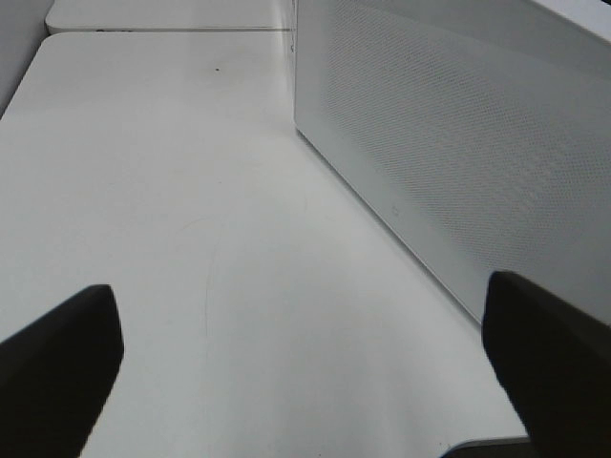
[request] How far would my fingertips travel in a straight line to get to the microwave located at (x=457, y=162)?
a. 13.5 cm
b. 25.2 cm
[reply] b
